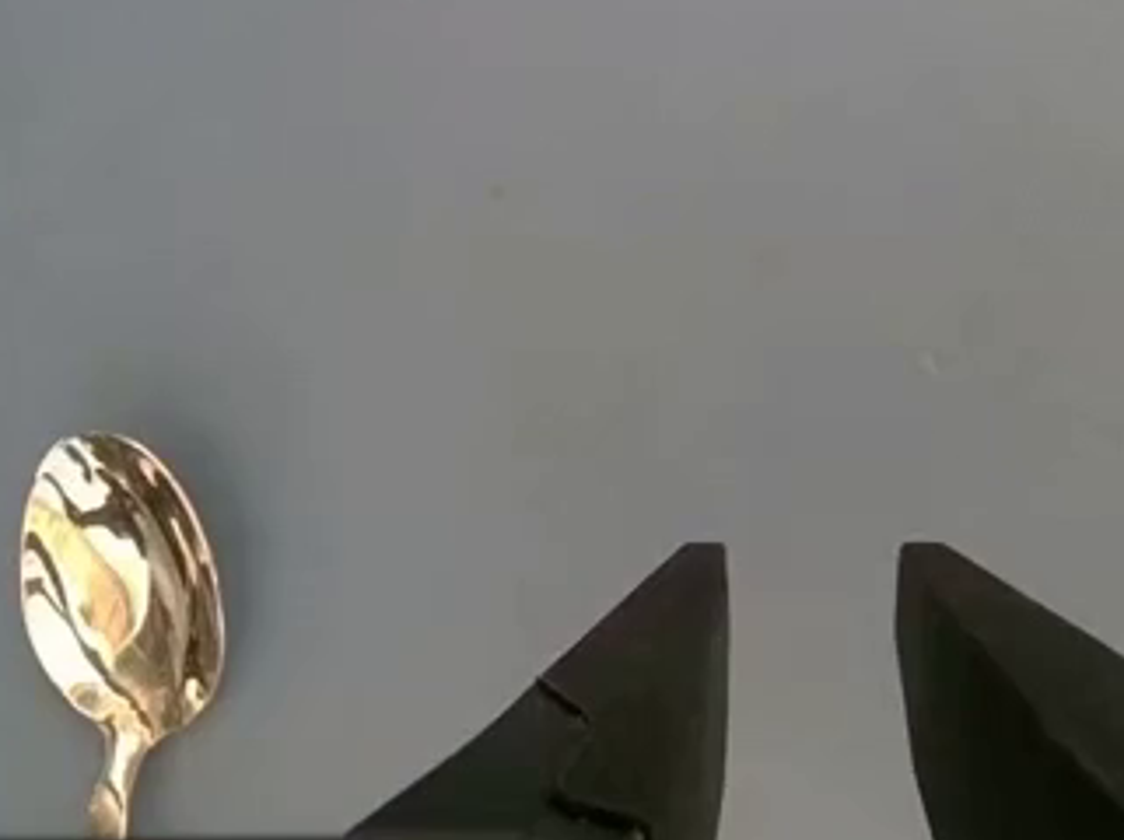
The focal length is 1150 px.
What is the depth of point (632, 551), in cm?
19.5
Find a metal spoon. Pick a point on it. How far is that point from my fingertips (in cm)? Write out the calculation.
Where the fingertips would meet: at (846, 606), depth ≈ 10.9 cm
Metal spoon: at (117, 558), depth ≈ 18.1 cm
Forward = object depth - fingertip depth = 18.1 - 10.9 = 7.2 cm
Right of the fingertips ≈ -10.9 cm
Down from the fingertips ≈ 0.5 cm
Total distance = √(forward² + right² + down²) = √(7.2² + (-10.9)² + 0.5²) = 13.1 cm
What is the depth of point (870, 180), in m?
0.19
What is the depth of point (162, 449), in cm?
20.5
